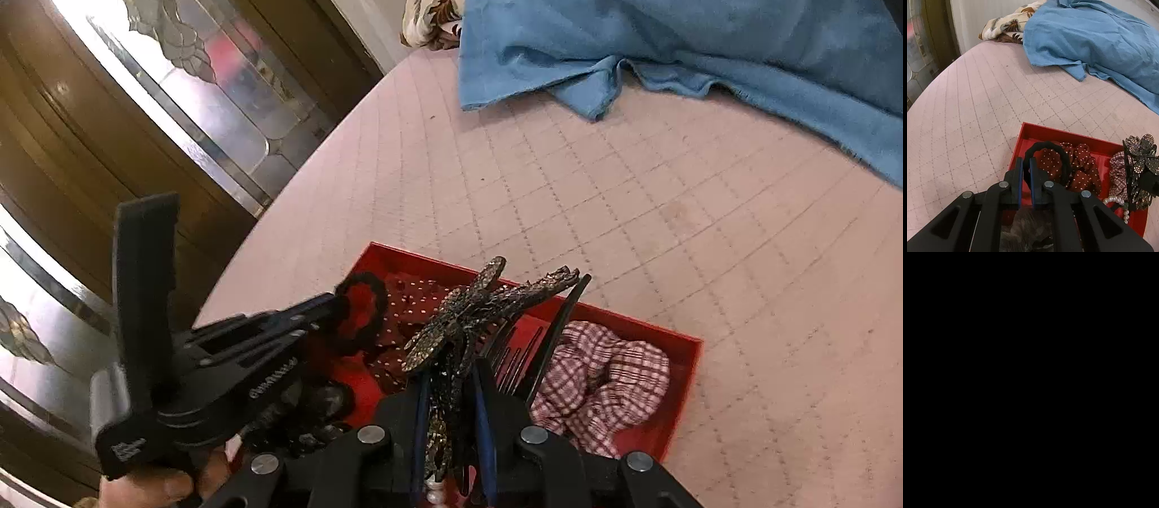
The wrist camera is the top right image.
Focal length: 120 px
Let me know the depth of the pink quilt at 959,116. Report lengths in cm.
20.4 centimetres from the camera.
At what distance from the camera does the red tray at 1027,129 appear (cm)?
The red tray at 1027,129 sits about 16.5 centimetres away.
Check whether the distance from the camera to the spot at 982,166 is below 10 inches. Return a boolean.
True
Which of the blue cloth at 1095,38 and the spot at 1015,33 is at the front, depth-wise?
That would be the blue cloth at 1095,38.
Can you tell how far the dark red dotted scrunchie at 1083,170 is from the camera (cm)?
It's roughly 13.4 centimetres from the lens.
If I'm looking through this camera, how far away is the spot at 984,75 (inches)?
That's 11.3 inches.
